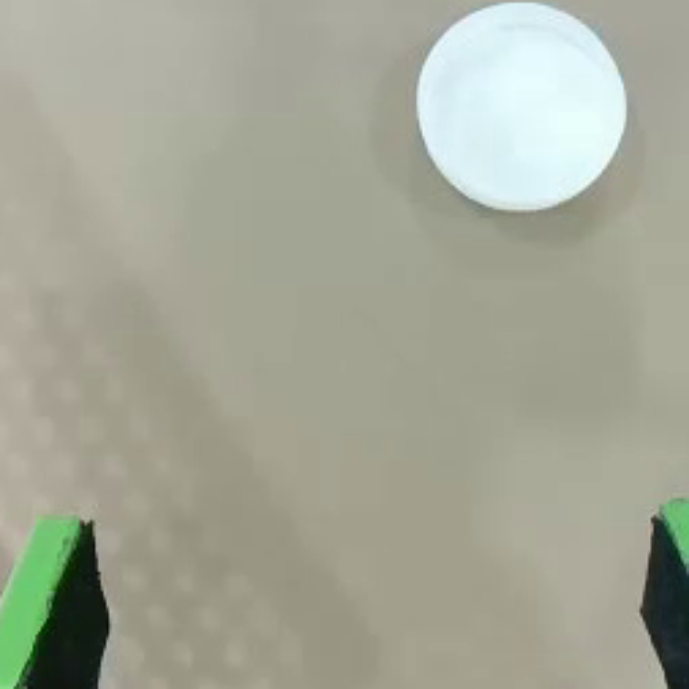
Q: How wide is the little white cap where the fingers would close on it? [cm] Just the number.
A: 5.4
